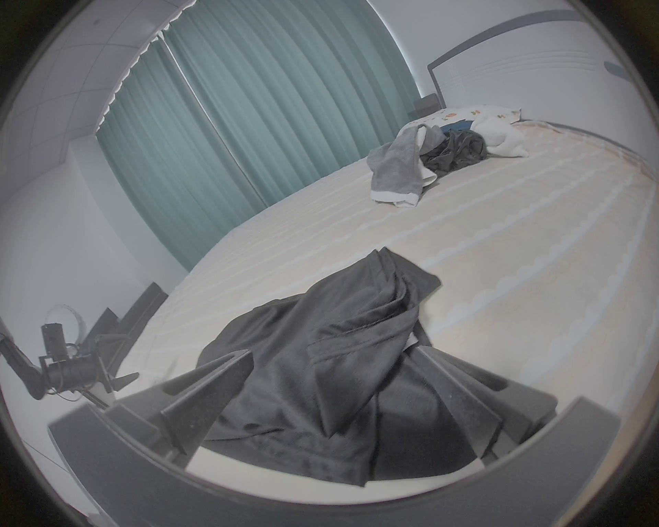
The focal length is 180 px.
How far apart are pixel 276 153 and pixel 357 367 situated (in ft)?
5.552

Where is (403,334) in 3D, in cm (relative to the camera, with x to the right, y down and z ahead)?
(5.8, 5.5, 12.9)

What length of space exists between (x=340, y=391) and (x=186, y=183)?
2.221 meters

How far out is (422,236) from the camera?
9.32 inches

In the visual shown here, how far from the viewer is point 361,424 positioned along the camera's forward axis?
97mm

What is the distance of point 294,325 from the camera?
19.7 centimetres

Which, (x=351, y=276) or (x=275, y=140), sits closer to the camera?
(x=351, y=276)

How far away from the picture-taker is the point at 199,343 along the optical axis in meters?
0.298

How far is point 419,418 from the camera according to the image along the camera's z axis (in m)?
0.085

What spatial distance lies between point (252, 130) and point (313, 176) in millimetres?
684

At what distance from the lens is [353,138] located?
129.8 cm

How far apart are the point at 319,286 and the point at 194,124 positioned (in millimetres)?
2029

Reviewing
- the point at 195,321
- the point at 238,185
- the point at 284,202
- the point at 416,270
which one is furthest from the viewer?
the point at 238,185

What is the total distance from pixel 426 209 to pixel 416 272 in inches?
6.61

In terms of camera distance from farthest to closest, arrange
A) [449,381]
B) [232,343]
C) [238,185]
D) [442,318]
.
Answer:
[238,185] > [232,343] > [442,318] > [449,381]

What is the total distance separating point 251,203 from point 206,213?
0.570 m

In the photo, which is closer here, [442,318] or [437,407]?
[437,407]

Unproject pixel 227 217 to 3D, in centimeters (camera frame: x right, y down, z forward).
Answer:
(-108.7, -50.2, 171.7)

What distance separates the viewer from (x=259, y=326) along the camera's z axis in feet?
0.680

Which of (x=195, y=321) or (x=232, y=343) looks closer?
(x=232, y=343)

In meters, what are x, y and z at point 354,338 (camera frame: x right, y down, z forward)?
(0.021, 0.063, 0.144)

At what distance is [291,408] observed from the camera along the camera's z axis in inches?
4.56

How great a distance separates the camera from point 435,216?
255mm
